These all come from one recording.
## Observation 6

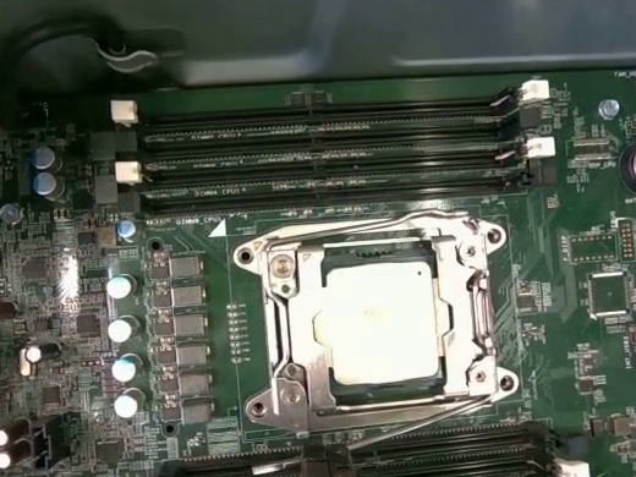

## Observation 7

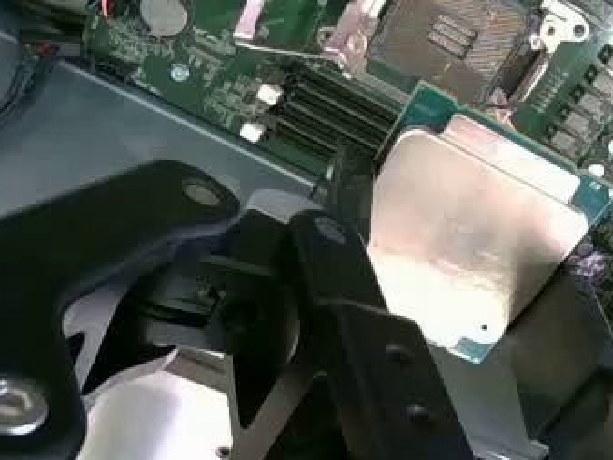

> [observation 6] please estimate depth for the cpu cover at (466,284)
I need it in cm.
~17.9 centimeters
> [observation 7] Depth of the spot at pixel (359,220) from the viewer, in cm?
~13.1 centimeters
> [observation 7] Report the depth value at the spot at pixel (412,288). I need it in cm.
~15.4 centimeters
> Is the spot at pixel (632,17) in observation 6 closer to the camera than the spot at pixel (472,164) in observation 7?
no
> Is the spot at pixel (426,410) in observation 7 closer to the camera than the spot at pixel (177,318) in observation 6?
yes
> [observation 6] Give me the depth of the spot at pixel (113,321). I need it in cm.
~16.8 centimeters
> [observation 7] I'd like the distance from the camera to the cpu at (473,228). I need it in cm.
~14.8 centimeters
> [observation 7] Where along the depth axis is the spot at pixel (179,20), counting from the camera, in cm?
~32.6 centimeters
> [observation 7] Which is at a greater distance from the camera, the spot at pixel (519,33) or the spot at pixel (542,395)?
the spot at pixel (519,33)
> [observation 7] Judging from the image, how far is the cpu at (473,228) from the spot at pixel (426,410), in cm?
~7.7 centimeters
